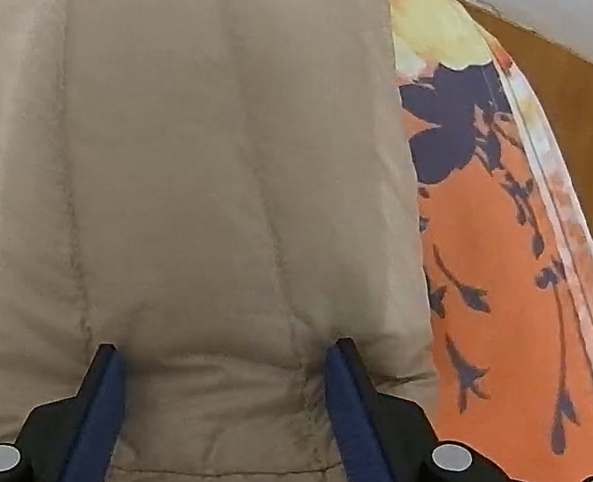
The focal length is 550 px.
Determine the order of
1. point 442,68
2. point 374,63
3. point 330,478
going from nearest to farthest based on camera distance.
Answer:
point 330,478 → point 374,63 → point 442,68

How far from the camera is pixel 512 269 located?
155mm

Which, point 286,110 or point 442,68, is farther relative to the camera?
point 442,68

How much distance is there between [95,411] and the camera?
0.284 feet

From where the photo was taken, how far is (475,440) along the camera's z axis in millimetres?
130

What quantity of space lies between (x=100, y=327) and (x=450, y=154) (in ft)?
0.397

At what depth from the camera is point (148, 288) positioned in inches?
4.40

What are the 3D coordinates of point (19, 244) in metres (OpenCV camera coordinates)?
(-0.063, 0.001, 0.114)

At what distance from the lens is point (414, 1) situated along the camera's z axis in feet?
0.656

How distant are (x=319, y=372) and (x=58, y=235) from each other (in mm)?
66

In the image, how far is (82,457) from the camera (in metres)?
0.077

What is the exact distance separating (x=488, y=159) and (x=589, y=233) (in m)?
0.049

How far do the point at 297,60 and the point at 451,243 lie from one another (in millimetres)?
70

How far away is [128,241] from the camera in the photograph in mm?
115

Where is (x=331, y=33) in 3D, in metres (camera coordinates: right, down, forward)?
(0.010, -0.054, 0.135)

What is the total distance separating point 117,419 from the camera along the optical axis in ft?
0.318

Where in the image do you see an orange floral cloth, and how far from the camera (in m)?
(498, 352), 0.142 m

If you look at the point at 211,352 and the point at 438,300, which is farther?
the point at 438,300
